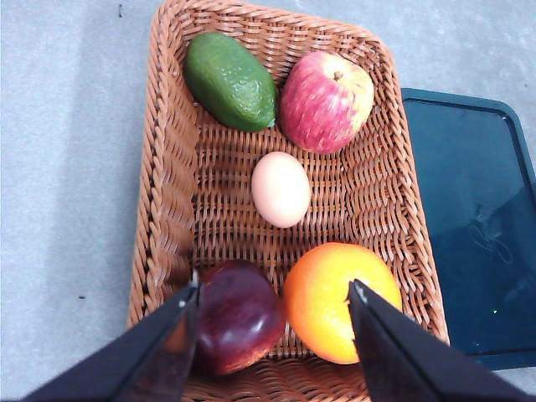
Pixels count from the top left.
Based on the image, is the green avocado less than 3.5 cm across? Return a boolean.
False
To reach the green avocado, does the red-yellow apple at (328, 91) need to go left or right, judging by the image?
Left
When the egg is moved to the green avocado, is the motion up or down in the image?
Up
Which direction, right or left, gets the basket at (199, 221) over to the red-yellow apple?
Right
In image coordinates, must the red-yellow apple move up or down to reach the egg?
Down
In the picture, is the egg further left or further right than the basket at (199, 221)?
Right
